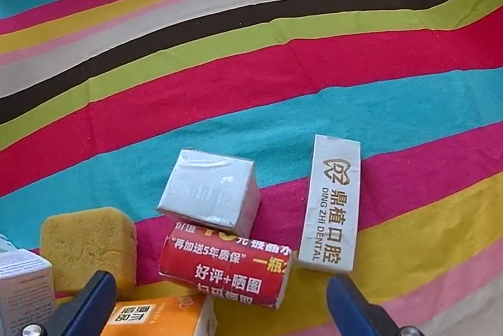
Question: If x were measured rightward from the left edge, which of the long white toothpaste box at 332,214 and the image centre would have the higher x, the object or the centre?
A: the centre
B: the object
Answer: B

Question: Which side of the frame, left or right, holds the long white toothpaste box at 332,214?
A: left
B: right
Answer: B

